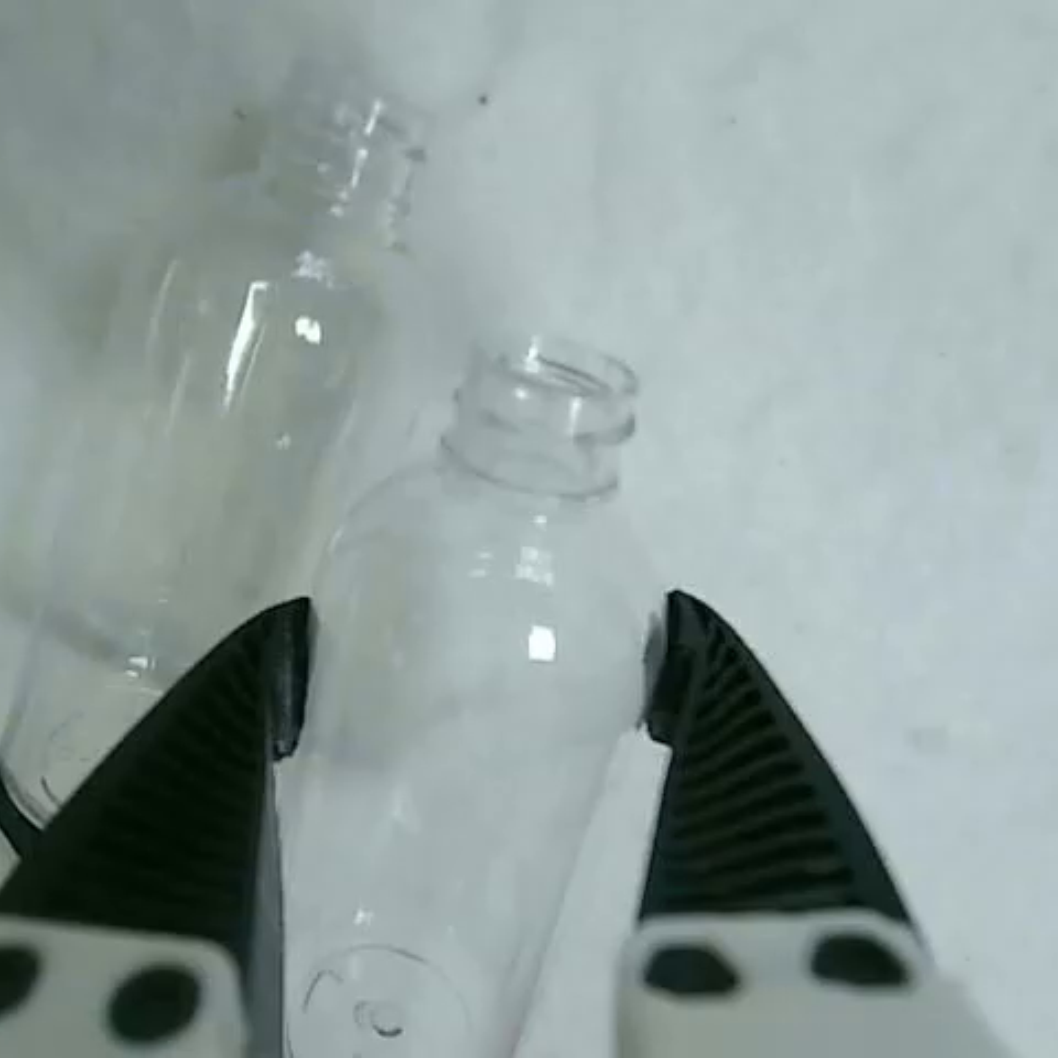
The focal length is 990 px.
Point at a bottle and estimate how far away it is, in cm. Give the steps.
Pixel: (247, 320)
Endpoints: (89, 422), (325, 486)
Size in the image = sqrt((325 - 89)^2 + (486 - 422)^2) = 245 px
Physical size: about 4.0 cm
Distance from the camera = focal length * physical size / size in the image = 990 * 4.0 / 245 = 16.2 cm
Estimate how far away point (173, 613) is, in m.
0.182
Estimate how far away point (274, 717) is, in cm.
11.9
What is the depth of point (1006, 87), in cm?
15.7
